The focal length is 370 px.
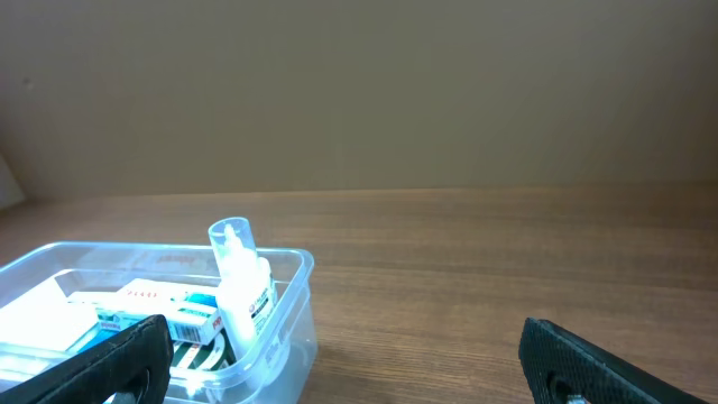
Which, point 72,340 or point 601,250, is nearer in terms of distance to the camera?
point 72,340

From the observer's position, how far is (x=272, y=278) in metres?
0.30

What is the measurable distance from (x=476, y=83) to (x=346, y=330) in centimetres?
39.1

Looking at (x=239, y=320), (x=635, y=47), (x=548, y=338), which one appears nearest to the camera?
(x=548, y=338)

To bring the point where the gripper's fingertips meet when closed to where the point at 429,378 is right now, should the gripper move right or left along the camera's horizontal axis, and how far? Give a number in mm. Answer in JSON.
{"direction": "right", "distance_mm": 60}

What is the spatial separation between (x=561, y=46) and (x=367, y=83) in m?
0.27

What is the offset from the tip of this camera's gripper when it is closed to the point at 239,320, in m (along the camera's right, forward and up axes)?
(-0.085, 0.172, -0.053)

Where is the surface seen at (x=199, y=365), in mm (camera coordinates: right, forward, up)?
(-130, 299, -136)

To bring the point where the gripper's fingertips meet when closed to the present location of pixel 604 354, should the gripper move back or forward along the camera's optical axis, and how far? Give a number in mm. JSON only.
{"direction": "back", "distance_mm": 23}

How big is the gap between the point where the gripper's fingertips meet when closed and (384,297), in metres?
0.31

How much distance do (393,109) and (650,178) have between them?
0.40 m

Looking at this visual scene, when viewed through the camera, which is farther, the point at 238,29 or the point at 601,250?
the point at 238,29

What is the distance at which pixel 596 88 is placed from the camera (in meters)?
0.50

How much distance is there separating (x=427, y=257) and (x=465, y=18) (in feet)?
1.07

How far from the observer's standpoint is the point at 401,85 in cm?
55.5

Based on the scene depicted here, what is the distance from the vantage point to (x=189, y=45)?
603 mm

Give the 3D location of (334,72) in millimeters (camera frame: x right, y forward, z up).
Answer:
(-32, 568, 200)

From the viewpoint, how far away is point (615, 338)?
30.6cm

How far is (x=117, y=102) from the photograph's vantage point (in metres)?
0.69

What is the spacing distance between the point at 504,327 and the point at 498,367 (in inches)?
1.85

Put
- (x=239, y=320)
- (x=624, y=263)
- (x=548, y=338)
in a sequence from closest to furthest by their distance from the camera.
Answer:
(x=548, y=338) → (x=239, y=320) → (x=624, y=263)

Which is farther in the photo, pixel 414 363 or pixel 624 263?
pixel 624 263

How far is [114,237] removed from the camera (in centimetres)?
61.5

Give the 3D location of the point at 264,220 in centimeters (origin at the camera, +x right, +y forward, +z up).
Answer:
(-15.0, 59.8, -3.2)

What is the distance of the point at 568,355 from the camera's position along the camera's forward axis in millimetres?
77

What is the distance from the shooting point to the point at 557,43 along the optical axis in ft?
1.58

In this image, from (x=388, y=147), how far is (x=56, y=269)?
0.47 meters
